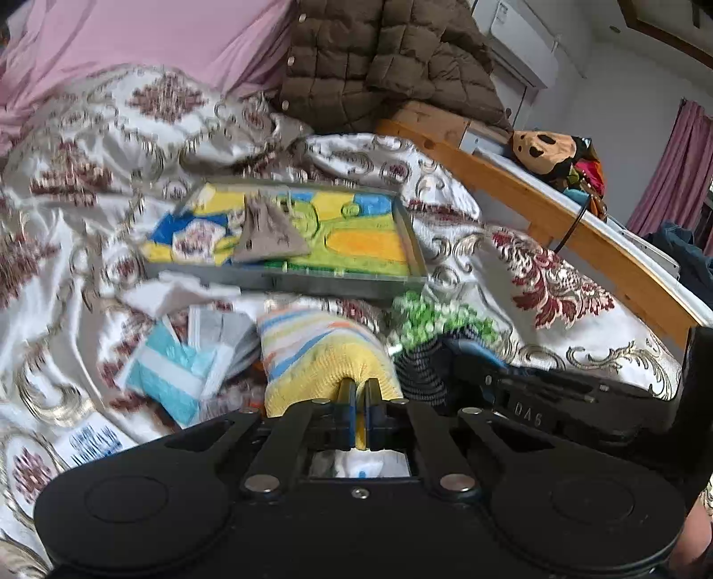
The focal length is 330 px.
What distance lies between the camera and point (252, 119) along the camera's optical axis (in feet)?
2.023

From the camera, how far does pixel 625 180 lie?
2.022 metres

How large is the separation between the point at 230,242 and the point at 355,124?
51.6cm

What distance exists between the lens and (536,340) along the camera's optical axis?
1.349ft

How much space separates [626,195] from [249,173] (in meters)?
2.947

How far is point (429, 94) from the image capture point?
2.270 feet

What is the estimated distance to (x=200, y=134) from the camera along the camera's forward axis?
496 millimetres

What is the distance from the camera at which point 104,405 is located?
194 mm

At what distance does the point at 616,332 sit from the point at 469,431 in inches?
16.39

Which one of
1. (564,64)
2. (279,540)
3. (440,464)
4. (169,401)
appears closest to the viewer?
(279,540)

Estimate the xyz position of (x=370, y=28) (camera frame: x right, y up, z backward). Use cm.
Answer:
(1.3, 71.1, -62.3)

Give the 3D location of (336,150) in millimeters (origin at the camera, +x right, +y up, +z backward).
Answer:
(-66, 364, -708)

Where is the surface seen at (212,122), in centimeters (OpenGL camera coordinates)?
(-30.2, 36.6, -53.1)

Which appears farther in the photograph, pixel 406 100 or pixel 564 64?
pixel 564 64

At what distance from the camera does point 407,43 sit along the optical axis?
595mm

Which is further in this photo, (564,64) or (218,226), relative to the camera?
(564,64)

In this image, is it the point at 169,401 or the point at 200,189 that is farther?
the point at 200,189

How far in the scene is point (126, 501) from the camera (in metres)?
0.043

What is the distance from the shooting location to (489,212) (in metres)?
0.598

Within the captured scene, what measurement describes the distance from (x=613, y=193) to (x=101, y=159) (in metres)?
3.188

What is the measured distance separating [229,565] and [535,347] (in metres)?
0.454

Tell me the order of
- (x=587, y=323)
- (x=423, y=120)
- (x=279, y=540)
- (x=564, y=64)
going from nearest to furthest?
1. (x=279, y=540)
2. (x=587, y=323)
3. (x=423, y=120)
4. (x=564, y=64)

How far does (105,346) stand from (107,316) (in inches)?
2.07
